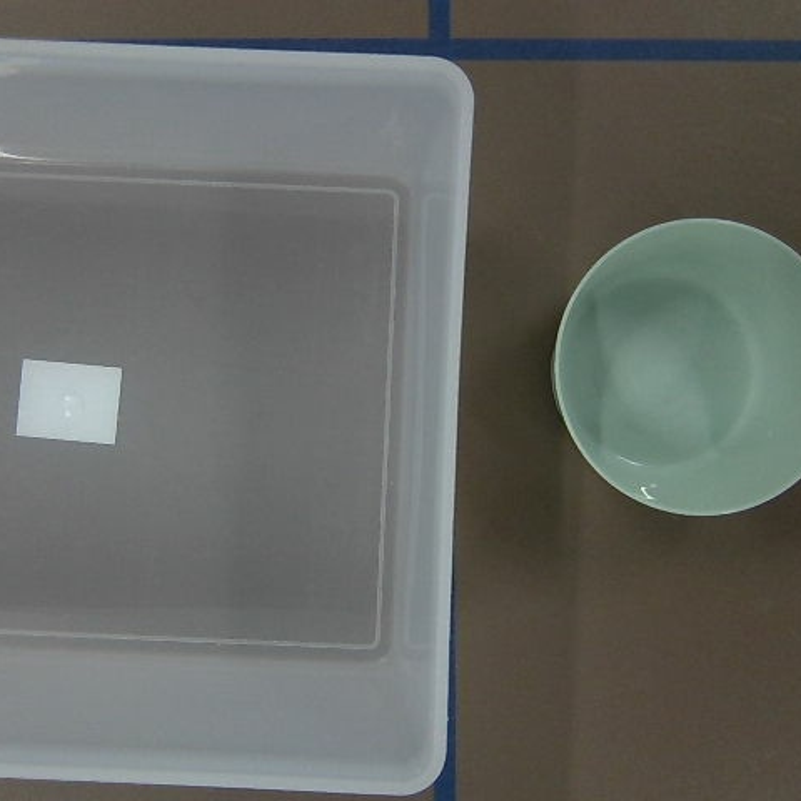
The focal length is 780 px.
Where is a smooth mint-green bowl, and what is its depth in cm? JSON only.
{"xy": [701, 357], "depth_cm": 35.5}
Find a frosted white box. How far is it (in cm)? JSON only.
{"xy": [204, 599], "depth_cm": 35.0}
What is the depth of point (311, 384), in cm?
35.1
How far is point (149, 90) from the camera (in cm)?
27.8
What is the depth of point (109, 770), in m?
0.26
